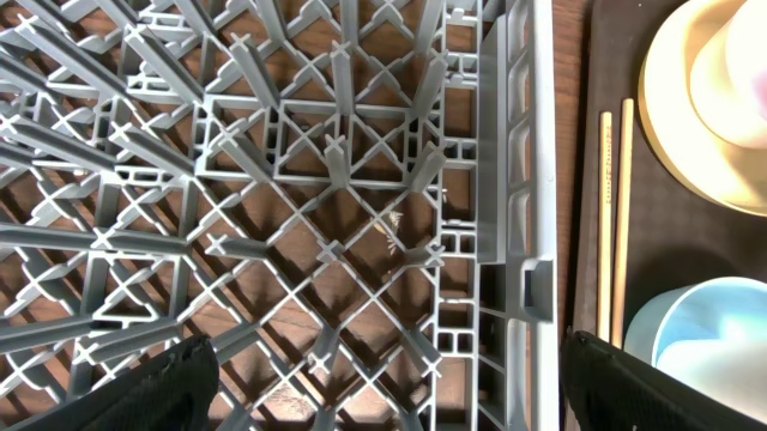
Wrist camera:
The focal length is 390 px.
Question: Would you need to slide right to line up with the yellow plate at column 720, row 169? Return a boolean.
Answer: true

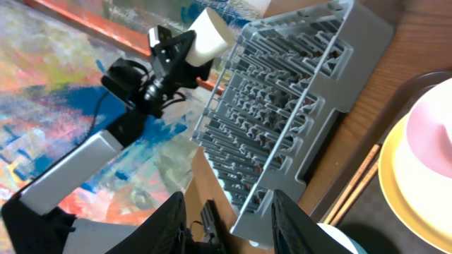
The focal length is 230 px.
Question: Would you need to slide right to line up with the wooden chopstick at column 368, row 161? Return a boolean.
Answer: true

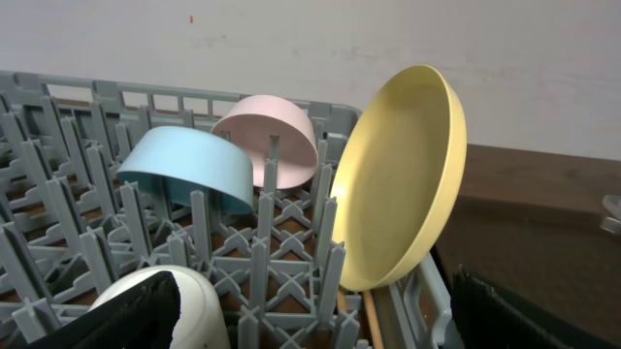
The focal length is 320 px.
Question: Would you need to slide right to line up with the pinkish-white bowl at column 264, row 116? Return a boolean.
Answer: false

